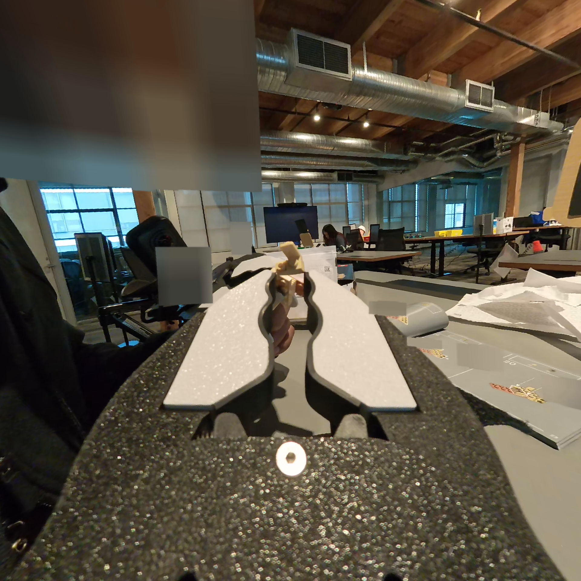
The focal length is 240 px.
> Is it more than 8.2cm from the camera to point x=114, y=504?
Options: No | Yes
No
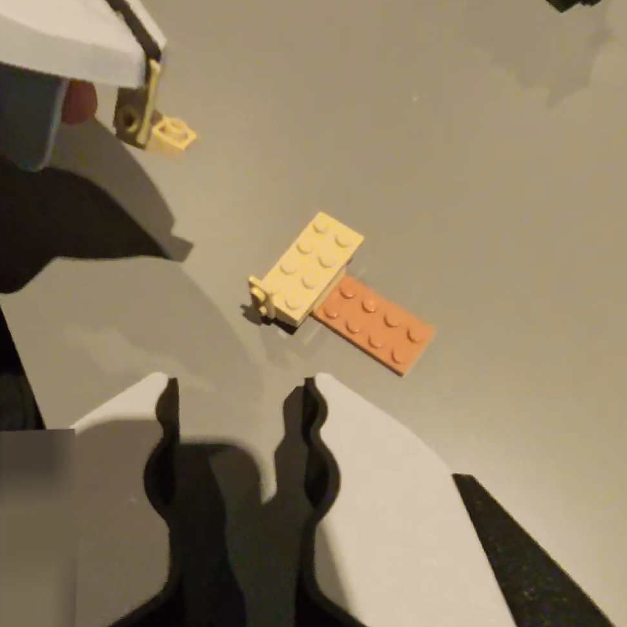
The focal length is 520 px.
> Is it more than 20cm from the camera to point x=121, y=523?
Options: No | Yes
No
